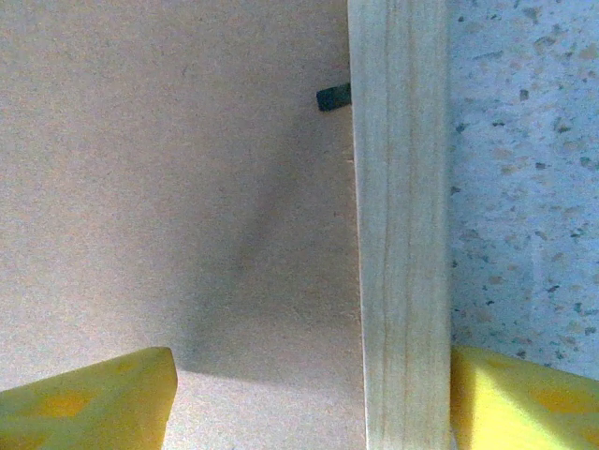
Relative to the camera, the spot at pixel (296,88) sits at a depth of 9.8 cm.
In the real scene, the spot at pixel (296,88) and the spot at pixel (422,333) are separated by 7.0 cm, point to point.
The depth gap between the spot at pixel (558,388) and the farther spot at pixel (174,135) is 3.8 cm.
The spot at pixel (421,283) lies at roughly 8.7 cm from the camera.
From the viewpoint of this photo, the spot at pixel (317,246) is 10.4 cm away.
